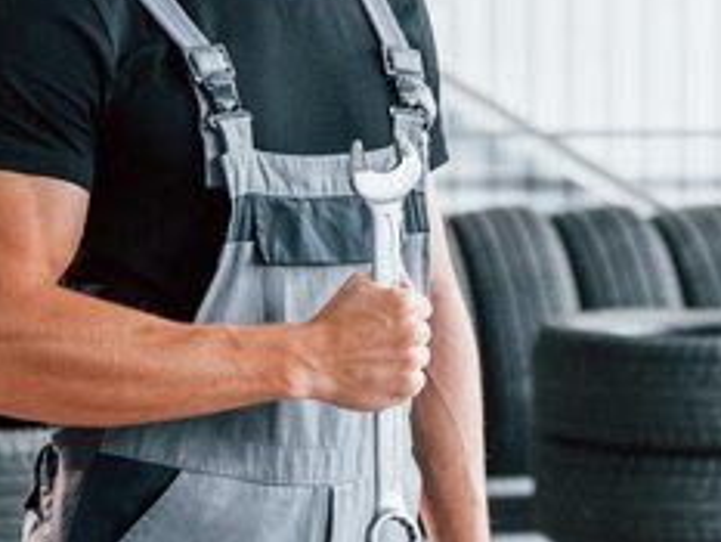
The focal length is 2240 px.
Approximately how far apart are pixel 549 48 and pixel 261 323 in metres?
5.01

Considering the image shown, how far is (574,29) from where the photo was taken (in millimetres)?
6609

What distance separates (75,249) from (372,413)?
0.82ft

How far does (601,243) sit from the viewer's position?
609 centimetres

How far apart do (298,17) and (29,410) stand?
36 cm

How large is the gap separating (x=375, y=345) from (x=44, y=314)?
9.2 inches

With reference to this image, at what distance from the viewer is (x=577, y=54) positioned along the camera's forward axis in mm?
6609

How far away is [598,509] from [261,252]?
265 cm

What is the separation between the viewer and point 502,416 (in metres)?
5.80

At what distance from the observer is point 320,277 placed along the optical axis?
1727 millimetres

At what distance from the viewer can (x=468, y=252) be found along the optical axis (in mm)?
5973

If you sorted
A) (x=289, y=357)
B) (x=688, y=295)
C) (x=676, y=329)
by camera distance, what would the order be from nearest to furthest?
1. (x=289, y=357)
2. (x=676, y=329)
3. (x=688, y=295)

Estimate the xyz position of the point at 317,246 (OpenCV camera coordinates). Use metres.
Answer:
(-0.03, -0.02, 1.72)

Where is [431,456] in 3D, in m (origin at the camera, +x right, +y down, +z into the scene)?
(0.06, 0.16, 1.91)

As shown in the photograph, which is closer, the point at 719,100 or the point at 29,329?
the point at 29,329

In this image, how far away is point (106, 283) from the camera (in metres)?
1.71

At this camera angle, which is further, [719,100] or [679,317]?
[719,100]

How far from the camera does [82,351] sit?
160cm

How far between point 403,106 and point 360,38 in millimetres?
64

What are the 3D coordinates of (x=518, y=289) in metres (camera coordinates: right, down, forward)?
(0.41, 0.05, 5.89)

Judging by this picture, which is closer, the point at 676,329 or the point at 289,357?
the point at 289,357

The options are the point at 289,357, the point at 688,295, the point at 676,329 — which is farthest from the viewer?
the point at 688,295

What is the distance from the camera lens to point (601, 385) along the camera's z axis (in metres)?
4.26
